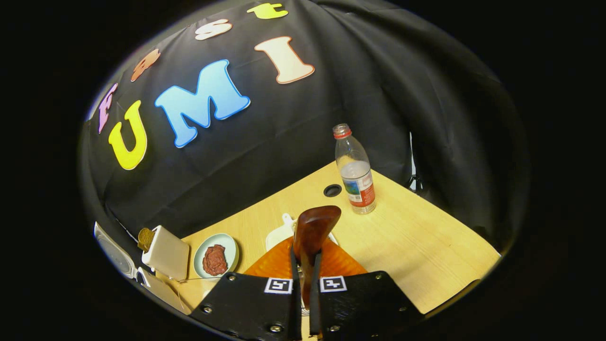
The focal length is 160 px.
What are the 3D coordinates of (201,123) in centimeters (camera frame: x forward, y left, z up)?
(46.0, 39.4, 21.7)

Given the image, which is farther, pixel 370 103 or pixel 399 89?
pixel 370 103

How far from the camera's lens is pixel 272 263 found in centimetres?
8.8

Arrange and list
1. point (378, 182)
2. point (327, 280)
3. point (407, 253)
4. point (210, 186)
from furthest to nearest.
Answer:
point (210, 186) → point (378, 182) → point (407, 253) → point (327, 280)

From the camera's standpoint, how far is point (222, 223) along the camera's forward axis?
500 millimetres

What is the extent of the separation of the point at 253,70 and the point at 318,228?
0.639 metres

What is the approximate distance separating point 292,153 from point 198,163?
396 mm

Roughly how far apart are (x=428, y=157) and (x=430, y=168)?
0.061m

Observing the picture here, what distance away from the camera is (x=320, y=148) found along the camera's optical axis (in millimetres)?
638

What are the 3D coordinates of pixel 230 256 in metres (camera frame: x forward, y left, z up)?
(0.335, 0.209, -0.266)

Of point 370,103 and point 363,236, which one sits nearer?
point 363,236

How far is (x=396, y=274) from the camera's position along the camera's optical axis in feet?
0.551

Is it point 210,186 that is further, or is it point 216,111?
point 210,186

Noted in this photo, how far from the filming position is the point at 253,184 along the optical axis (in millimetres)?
614

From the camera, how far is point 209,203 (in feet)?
1.895

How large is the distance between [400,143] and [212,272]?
0.868 meters

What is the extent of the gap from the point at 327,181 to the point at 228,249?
0.398m

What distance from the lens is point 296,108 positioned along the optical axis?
545 millimetres

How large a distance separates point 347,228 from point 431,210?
0.648 feet

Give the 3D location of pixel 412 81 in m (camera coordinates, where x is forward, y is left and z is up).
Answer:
(0.339, -0.385, 0.373)

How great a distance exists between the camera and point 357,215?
12.82 inches

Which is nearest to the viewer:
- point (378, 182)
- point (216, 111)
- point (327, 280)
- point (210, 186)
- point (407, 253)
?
point (327, 280)

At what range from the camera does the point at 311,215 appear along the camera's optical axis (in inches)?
3.46
